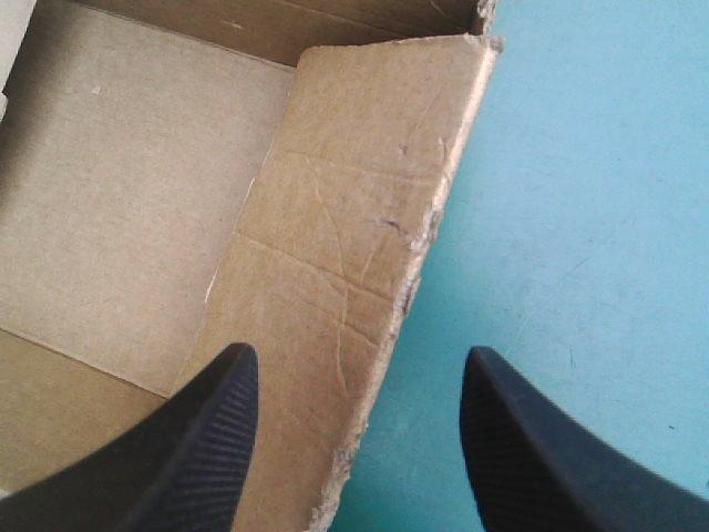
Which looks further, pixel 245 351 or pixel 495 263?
pixel 495 263

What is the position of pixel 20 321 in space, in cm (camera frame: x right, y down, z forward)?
(-17.3, 4.3, 28.8)

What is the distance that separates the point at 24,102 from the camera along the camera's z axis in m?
0.294

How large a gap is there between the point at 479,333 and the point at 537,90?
11.8cm

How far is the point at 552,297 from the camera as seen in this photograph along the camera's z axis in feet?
0.839

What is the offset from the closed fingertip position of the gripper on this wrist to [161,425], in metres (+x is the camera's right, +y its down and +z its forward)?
(-0.031, -0.004, -0.038)

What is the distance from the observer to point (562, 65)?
10.23 inches

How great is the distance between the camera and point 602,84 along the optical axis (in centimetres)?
25.7

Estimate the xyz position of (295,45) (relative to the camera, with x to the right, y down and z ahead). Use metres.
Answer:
(-0.026, -0.087, 0.247)

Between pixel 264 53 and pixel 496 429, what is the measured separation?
0.224 m

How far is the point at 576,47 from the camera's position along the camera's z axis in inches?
10.21

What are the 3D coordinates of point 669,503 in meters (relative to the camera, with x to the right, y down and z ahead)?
(0.038, 0.032, 0.066)

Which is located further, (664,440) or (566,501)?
(664,440)

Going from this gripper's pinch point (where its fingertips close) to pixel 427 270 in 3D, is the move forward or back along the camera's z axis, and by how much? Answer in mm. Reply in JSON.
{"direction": "forward", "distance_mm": 142}

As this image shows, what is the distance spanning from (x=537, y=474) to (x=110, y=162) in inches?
10.53

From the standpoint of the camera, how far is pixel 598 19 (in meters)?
0.258

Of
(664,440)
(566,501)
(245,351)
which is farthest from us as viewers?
(664,440)

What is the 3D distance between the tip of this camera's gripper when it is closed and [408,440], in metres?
0.155

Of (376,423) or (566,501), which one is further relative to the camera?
(376,423)

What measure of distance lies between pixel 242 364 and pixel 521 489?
0.054 meters

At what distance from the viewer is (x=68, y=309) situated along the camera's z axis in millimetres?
285

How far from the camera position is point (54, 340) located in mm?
285

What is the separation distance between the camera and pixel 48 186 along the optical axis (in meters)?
0.290

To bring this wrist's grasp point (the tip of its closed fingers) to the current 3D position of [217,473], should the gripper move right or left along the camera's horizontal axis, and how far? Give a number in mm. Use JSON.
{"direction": "left", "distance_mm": 24}

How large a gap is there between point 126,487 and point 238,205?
0.215 meters

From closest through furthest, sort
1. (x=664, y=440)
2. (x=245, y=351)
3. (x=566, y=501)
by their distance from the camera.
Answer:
(x=566, y=501), (x=245, y=351), (x=664, y=440)
